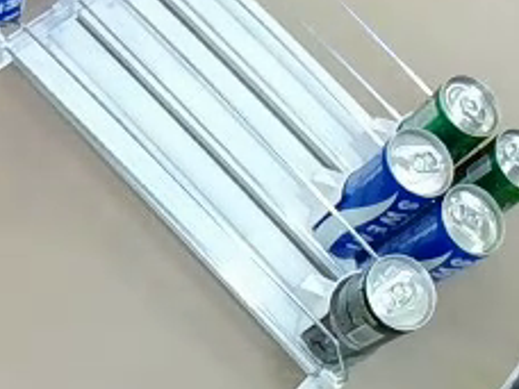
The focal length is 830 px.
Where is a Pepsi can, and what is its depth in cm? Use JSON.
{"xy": [463, 230], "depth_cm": 53.1}
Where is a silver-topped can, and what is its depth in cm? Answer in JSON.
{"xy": [383, 303], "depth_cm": 52.1}
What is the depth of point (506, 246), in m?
0.71
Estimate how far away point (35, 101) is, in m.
0.63
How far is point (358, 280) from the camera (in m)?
0.54
